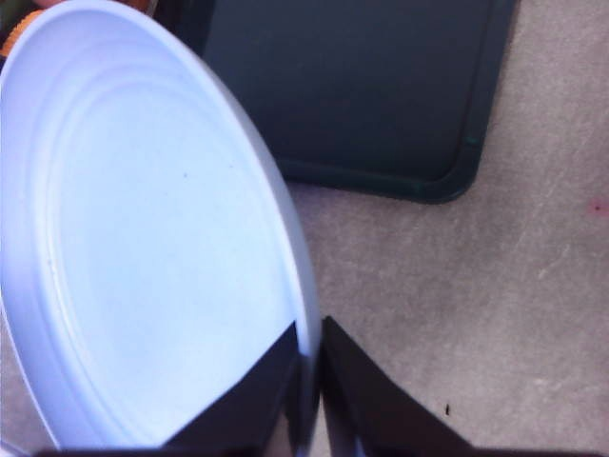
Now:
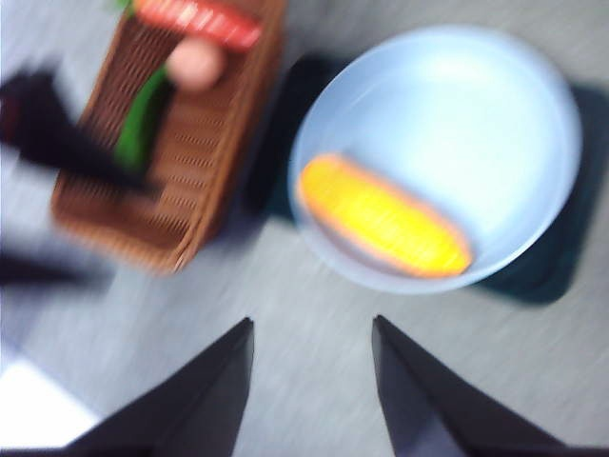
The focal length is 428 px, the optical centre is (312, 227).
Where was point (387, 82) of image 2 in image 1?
out of view
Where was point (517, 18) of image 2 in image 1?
out of view
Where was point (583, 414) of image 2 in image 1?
[506, 309]
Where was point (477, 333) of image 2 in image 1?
[386, 242]
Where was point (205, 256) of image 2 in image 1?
hidden
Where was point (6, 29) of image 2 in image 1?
out of view
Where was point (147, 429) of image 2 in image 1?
on the gripper
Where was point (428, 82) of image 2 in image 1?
out of view
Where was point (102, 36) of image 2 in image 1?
out of view
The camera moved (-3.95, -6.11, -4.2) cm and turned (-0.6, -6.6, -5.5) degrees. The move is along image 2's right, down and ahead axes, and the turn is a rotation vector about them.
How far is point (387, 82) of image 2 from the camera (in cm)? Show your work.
Match in image 1: out of view, so can't triangulate
Estimated depth ≈ 35.1 cm
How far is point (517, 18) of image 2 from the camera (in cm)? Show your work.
Match in image 1: out of view, so can't triangulate
Estimated depth ≈ 33.5 cm
